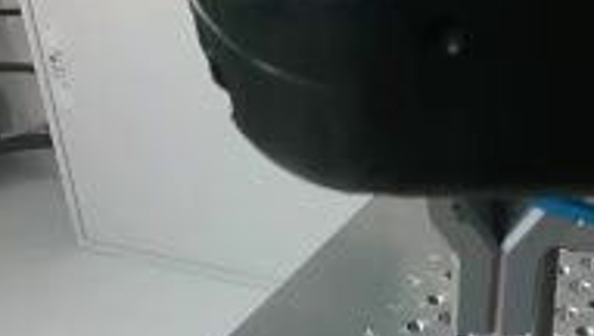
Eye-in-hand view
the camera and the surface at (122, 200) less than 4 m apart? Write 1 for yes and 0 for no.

1

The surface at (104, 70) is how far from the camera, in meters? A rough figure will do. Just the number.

1.6

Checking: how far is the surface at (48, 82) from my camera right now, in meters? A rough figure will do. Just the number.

1.7

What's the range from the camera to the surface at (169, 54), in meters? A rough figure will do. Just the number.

1.5

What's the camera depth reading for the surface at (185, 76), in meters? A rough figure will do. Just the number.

1.5

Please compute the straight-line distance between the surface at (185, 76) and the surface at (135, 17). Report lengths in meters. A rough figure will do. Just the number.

0.1

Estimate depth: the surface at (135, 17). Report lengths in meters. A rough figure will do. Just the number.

1.5

